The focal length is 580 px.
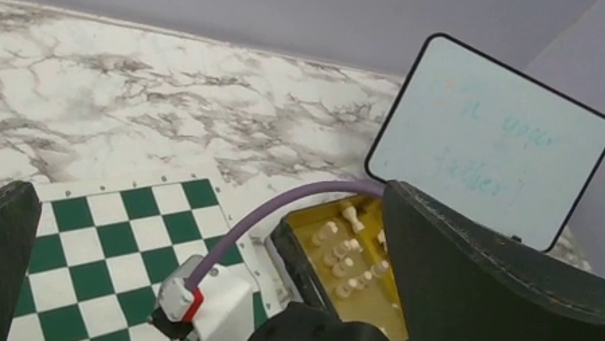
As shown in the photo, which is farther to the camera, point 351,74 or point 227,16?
point 351,74

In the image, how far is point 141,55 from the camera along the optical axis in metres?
0.751

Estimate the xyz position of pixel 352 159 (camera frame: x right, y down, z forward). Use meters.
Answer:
(0.068, -0.017, 0.832)

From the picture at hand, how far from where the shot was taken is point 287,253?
2.103 feet

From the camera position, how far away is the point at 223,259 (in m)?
0.631

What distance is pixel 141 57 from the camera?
2.464 feet

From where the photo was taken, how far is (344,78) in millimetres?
938

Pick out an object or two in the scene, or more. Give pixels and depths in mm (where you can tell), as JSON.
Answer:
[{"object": "whiteboard", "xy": [491, 141], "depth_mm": 810}, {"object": "tin", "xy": [316, 262]}]

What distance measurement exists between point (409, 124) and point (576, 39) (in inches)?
17.26

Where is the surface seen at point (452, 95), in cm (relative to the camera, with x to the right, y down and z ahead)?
(19.4, -10.0, 78.6)

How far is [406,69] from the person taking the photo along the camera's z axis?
102.8 centimetres

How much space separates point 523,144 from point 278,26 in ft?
1.249

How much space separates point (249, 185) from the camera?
2.335 feet

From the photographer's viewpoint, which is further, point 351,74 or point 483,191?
point 351,74

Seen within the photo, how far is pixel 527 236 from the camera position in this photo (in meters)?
0.852

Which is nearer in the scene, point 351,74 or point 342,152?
point 342,152

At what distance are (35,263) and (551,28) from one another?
912 millimetres

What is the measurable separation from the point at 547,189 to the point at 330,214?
0.321 meters
